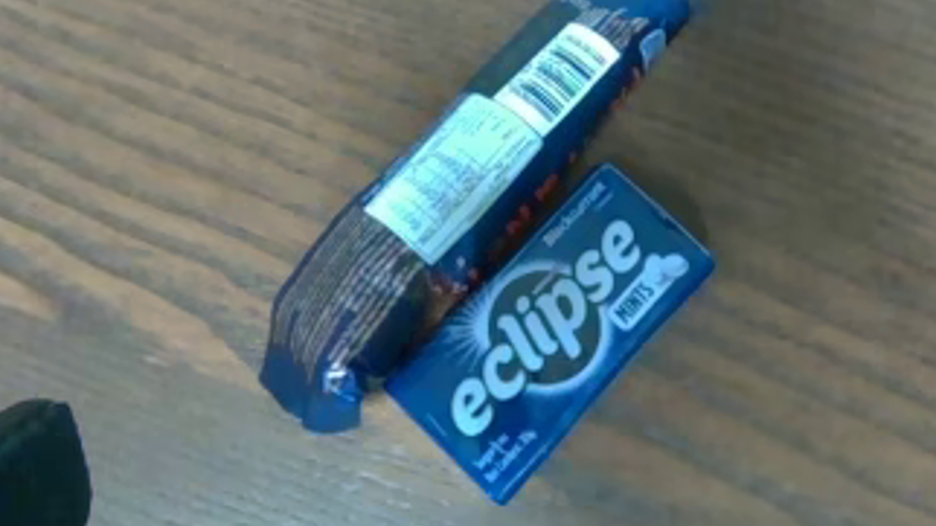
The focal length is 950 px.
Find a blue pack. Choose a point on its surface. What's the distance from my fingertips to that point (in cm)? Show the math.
Where the fingertips would meet: pixel (501, 459), depth ≈ 9.5 cm
Blue pack: pixel (539, 341), depth ≈ 21.8 cm
Ahead = object depth − fingertip depth = 21.8 − 9.5 = 12.3 cm
Right of the fingertips ≈ 0.7 cm
Down from the fingertips ≈ 1.6 cm
Total distance = √(ahead² + right² + down²) = √(12.3² + 0.7² + 1.6²) = 12.4 cm
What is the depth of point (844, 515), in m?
0.23
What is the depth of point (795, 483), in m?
0.23
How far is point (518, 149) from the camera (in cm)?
23.0
